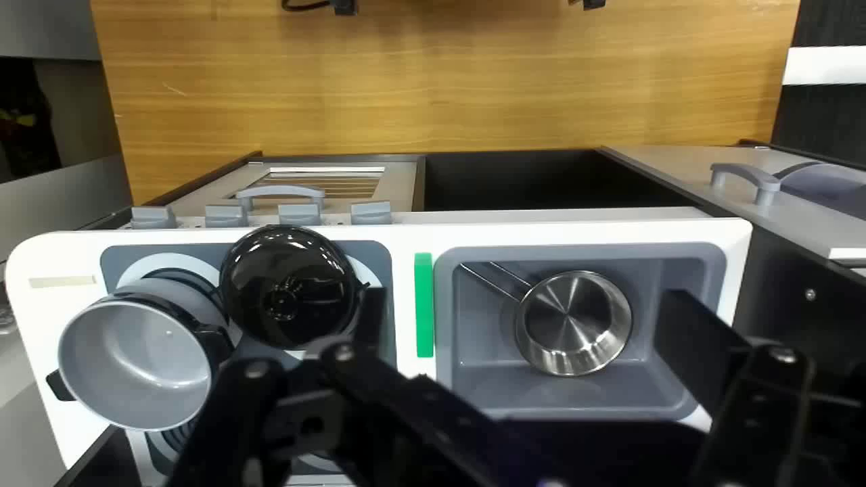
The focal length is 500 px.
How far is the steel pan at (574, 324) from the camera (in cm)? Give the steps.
Actual span ≈ 10.1 cm
Edge pixels: (539, 370), (548, 277)
Span in pixels = √((548 − 539)² + (370 − 277)²) = 93 px
Distance = focal length × actual span ÷ span in pixels = 500 × 10.1 ÷ 93 = 54.3 cm
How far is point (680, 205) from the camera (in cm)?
52.7
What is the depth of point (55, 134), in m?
1.14
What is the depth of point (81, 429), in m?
0.51
